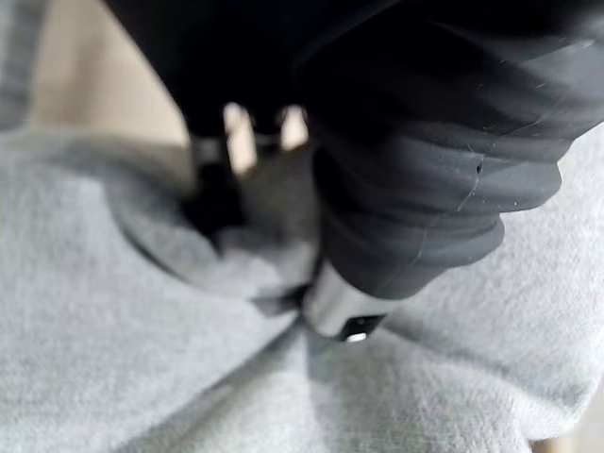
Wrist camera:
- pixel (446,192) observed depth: 6.8cm
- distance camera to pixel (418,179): 6.7cm
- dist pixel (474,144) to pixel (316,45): 4.1cm
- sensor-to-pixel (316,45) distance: 6.7cm
